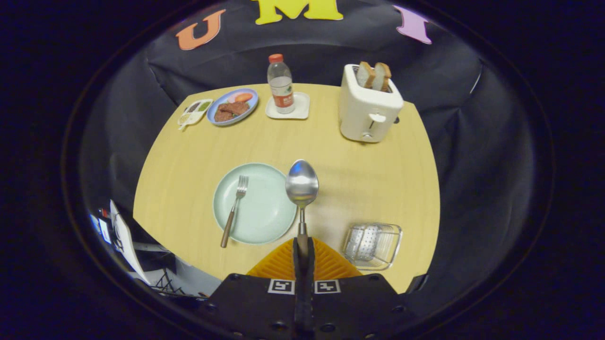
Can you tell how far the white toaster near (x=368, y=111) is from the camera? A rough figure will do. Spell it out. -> Twenty-eight centimetres
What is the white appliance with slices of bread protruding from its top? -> A toaster.
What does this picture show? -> It shows a wide-angle view from a gripper of a wooden table laid with tableware, food, a bottle and a toaster.
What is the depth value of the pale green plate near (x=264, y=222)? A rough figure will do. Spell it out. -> Thirty-two centimetres
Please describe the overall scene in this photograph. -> A light wooden table is set with a pale green plate holding a fork, a plate of food, a small divided dish, a bottle with a red cap, a clear container and a white toaster containing slices of bread. A metal spoon extends over the table from a dark gripper at the bottom of the view. The surroundings are draped in dark fabric, with colourful letters visible at the top.
